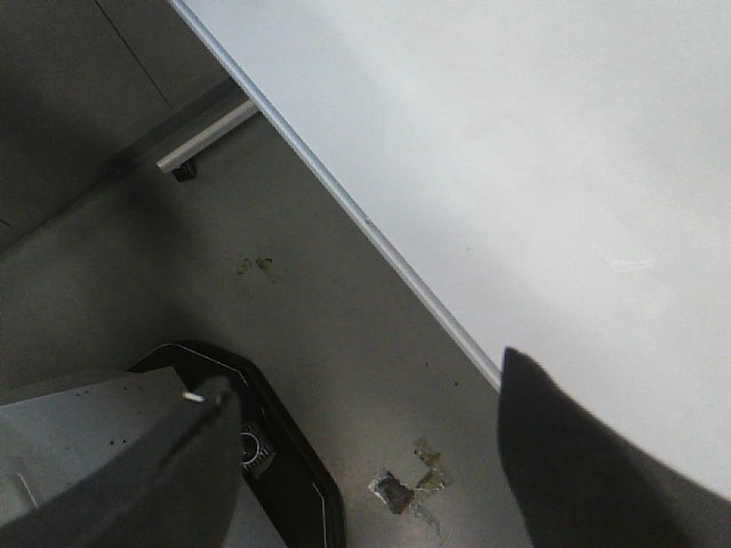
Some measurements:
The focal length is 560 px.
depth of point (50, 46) 87.9 centimetres.
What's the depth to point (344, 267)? 117.2 centimetres.
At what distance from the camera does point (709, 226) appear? 29.1 centimetres.
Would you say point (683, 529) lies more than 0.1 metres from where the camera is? No.
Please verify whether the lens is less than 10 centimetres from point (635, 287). No.
